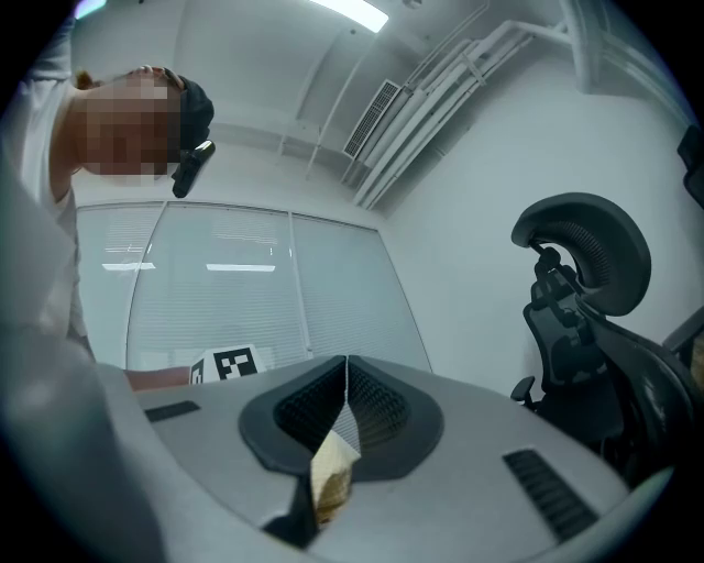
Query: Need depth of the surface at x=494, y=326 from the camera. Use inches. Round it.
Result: 42 in
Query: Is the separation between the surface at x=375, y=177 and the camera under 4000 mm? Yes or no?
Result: Yes
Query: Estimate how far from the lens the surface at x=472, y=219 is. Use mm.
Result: 1275 mm
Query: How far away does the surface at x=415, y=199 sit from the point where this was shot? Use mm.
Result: 1850 mm
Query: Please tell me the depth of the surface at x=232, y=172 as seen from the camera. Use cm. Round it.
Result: 133 cm
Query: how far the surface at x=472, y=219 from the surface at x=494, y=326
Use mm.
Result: 948 mm
